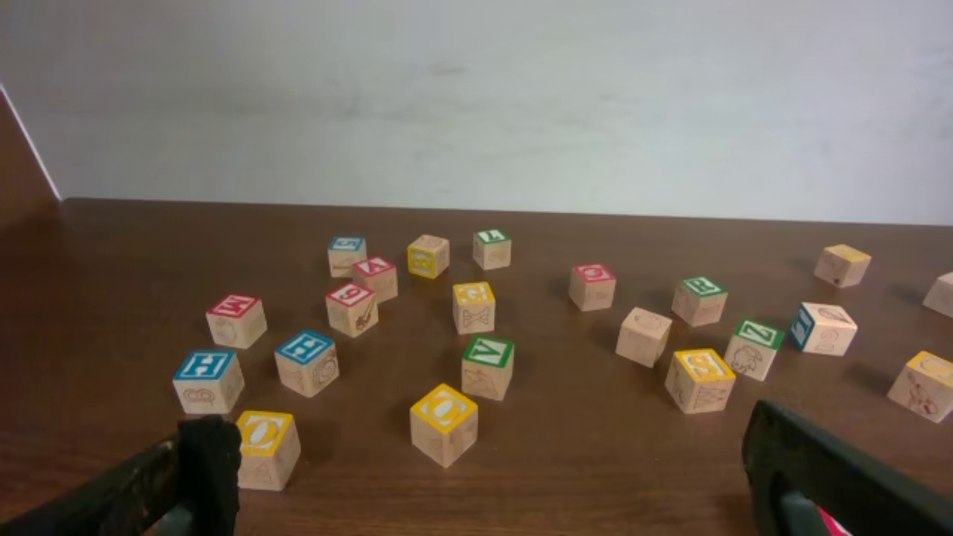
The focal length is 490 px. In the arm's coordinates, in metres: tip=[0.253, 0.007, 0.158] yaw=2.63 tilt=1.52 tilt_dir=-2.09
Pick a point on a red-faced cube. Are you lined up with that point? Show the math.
Red-faced cube: pixel (352, 300)
Spot straight below the gripper: below the picture
Gap right in the picture ≈ -0.096 m
Gap up in the picture ≈ 0.266 m
Picture right, in the arm's axes = (cos(yaw), sin(yaw)) = (cos(2.63), sin(2.63)) = (-0.872, 0.490)
Picture up, in the arm's axes = (-sin(yaw), cos(yaw)) = (-0.490, -0.872)
Move = gap right × picture right + gap up × picture up = -0.096 × (-0.872, 0.490) + 0.266 × (-0.490, -0.872) = (-0.047, -0.279) m
Goal = tip + move = (0.253, 0.007) + (-0.047, -0.279) = (0.206, -0.272) m
Distance to move = √((-0.047)² + (-0.279)²) = 0.283 m
Lined up (within 0.02 m)? 0.283 ≥ 0.02, so no
